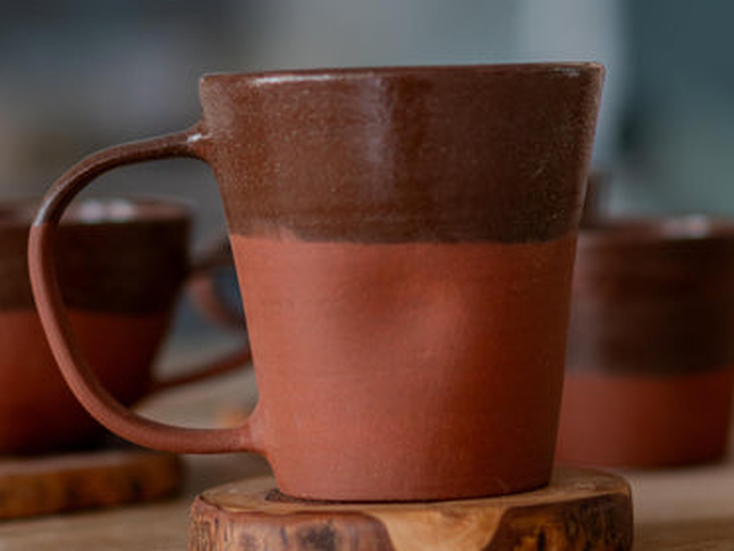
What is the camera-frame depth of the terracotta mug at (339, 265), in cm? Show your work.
Edge pixels: (28, 279), (574, 279)
Actual size parallel to the image plane ≈ 17.2 cm
Size in pixels = 574 - 28 = 546 px
Focal length ≈ 1530 px
Distance from the camera = focal length × actual size / size in pixels = 1530 × 17.2 / 546 = 48.2 cm
